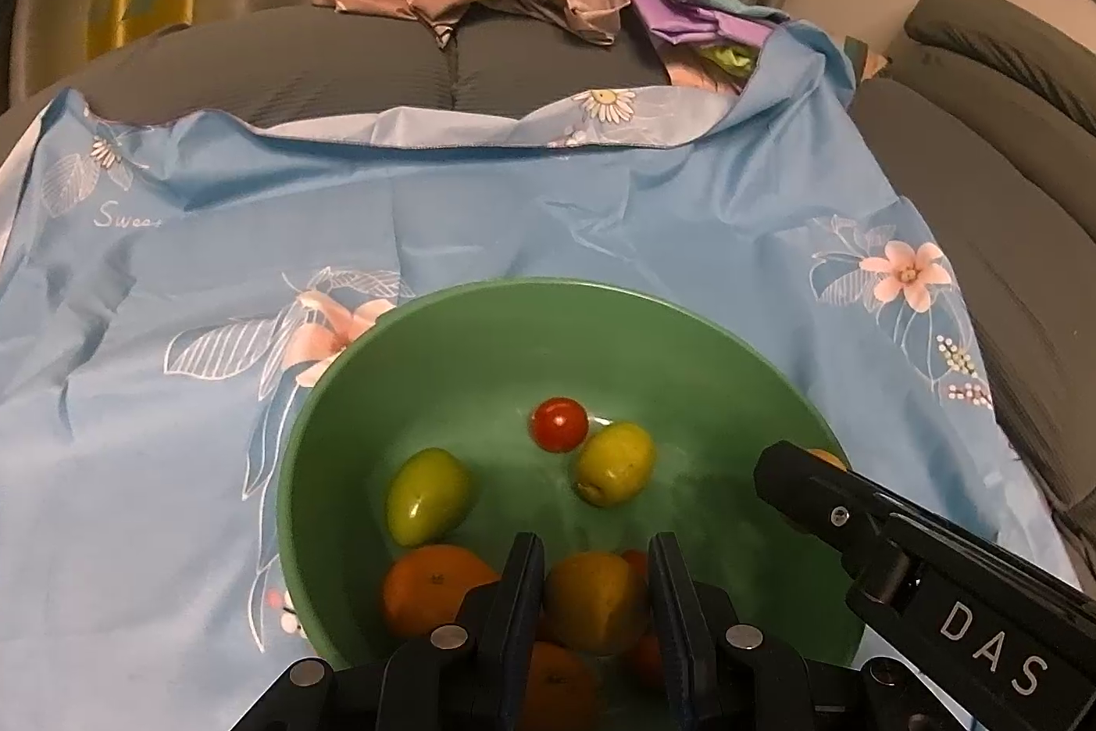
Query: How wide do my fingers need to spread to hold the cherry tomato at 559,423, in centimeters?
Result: 3.0 cm
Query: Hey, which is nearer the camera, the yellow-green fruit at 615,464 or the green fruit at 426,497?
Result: The green fruit
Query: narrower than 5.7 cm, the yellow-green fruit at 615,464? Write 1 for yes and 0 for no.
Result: 1
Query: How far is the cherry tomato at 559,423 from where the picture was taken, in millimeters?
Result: 235 mm
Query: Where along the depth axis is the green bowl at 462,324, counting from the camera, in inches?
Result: 7.9 in
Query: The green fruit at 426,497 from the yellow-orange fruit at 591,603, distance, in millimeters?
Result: 100 mm
